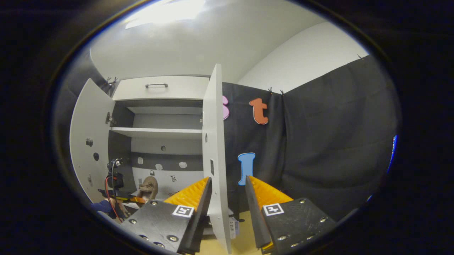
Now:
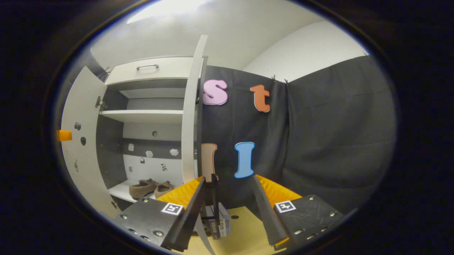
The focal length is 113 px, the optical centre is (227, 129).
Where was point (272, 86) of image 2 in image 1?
[269, 98]
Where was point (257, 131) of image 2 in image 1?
[257, 142]
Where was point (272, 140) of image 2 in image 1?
[271, 149]
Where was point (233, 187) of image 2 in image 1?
[238, 193]
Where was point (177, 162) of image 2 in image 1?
[186, 173]
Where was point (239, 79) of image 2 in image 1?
[239, 94]
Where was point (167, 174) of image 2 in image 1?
[177, 184]
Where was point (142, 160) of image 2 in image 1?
[152, 173]
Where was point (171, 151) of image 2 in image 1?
[180, 163]
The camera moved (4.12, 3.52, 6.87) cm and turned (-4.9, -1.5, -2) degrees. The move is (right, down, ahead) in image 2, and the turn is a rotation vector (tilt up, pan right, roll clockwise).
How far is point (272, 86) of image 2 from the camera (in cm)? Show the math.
In image 1: (269, 98)
Lens distortion: too large to triangulate
Estimated depth ≈ 93.8 cm
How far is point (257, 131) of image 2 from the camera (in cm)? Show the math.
In image 1: (257, 142)
Lens distortion: small
Corrected for the turn = (257, 142) rotated by (4.9, 1.5, 2) degrees = (260, 133)
Parallax in x = 260 - 257 = 3 px, too small to triangulate
Estimated depth ≈ 82.1 cm
